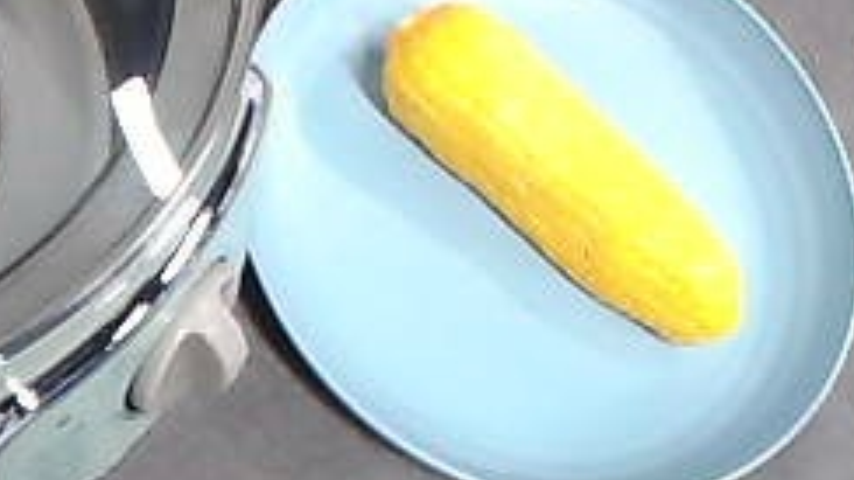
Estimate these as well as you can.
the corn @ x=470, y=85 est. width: 4.1 centimetres
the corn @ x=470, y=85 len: 13.3 centimetres
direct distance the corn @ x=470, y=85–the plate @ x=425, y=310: 6.6 centimetres
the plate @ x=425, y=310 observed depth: 47.0 centimetres
